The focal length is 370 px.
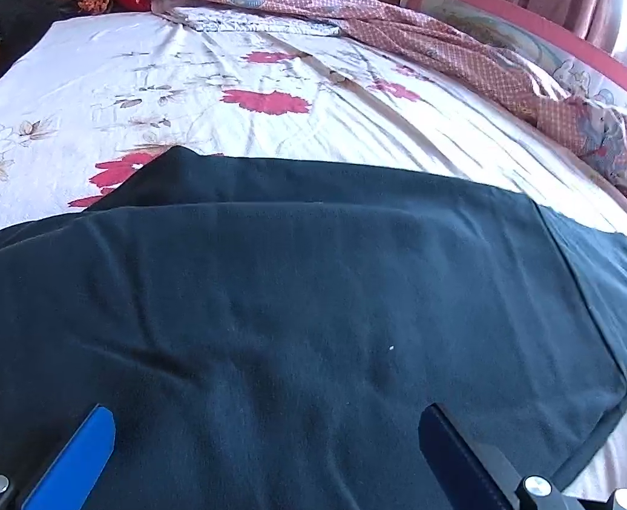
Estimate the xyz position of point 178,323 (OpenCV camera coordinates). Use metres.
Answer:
(-0.056, 0.028, 0.145)

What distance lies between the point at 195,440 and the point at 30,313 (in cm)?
9.1

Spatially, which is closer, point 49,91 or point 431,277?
point 431,277

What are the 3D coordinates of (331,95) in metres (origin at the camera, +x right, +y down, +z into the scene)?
(0.028, -0.213, 0.465)

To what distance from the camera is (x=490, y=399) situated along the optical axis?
0.16 m

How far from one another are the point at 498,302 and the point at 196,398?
0.19 metres

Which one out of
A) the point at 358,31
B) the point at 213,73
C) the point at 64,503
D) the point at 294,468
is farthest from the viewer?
the point at 358,31

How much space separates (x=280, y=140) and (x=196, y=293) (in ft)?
0.68

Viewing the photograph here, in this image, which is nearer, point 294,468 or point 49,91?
point 294,468

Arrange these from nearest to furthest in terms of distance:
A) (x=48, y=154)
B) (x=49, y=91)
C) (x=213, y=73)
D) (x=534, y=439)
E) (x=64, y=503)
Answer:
(x=64, y=503), (x=534, y=439), (x=48, y=154), (x=49, y=91), (x=213, y=73)

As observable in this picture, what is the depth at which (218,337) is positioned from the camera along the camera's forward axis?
14.6cm

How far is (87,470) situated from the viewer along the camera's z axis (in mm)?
75

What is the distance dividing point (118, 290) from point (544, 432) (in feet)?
0.75

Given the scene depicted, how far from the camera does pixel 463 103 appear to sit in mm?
681

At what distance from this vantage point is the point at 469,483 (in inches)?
2.88

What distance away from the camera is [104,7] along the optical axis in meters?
0.89

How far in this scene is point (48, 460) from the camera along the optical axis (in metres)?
0.06

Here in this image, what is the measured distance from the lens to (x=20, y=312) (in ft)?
0.40

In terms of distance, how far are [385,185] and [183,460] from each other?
214mm

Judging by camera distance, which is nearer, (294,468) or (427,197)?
(294,468)

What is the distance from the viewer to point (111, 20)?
794 mm

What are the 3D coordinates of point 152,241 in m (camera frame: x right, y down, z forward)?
(-0.075, -0.008, 0.164)

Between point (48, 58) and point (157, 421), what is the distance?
0.71 metres
